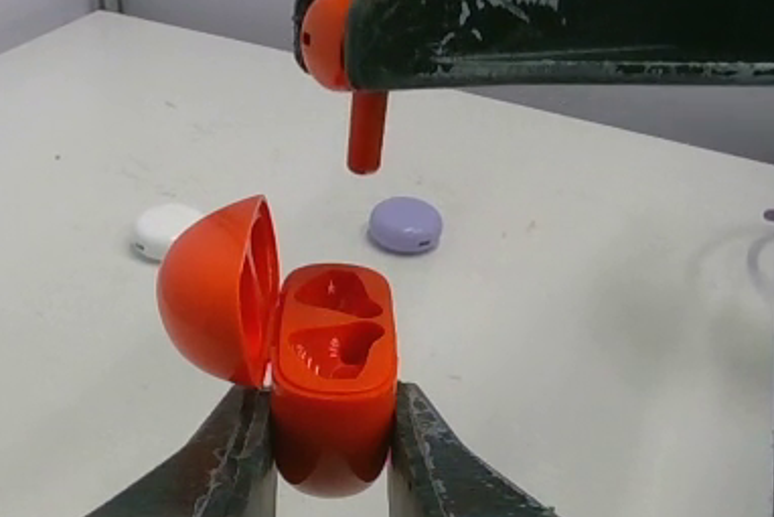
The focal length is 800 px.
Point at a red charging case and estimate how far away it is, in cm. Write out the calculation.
Location: (321, 329)
Endpoints: (203, 219), (388, 442)
Span in pixels = √((388 − 203)² + (442 − 219)²) = 290 px
True span ≈ 4.8 cm
Depth = focal length × true span / span in pixels = 800 × 4.8 / 290 = 13.2 cm
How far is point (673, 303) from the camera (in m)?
0.51
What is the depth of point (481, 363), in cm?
45.2
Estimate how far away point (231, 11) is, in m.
0.85
